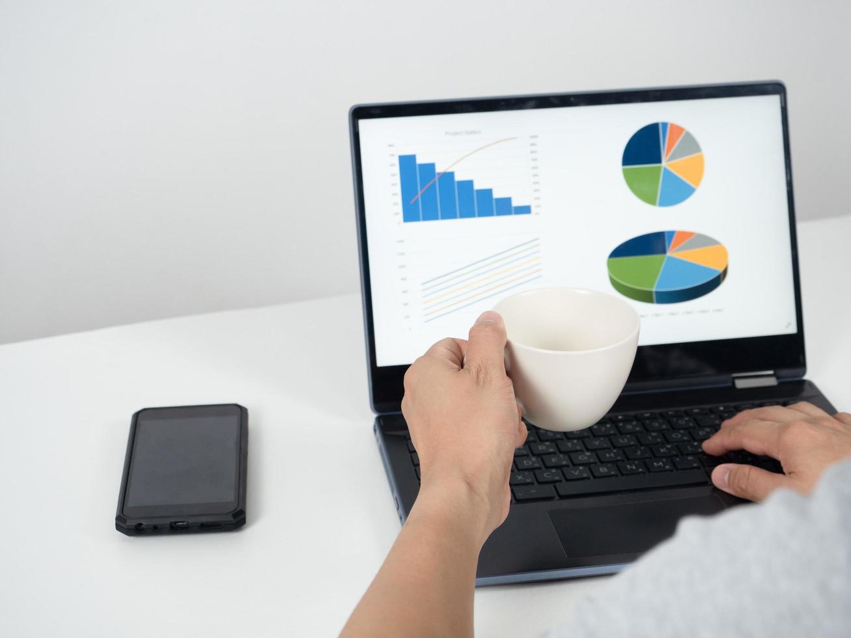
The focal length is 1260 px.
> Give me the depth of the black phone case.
Approximately 805 mm
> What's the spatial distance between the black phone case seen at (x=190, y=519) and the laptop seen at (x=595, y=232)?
Approximately 364 mm
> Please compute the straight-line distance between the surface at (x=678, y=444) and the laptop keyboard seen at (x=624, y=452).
Approximately 40 mm
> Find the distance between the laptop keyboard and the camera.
Approximately 857 mm
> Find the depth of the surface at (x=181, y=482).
Approximately 829 mm
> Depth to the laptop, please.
Approximately 942 mm
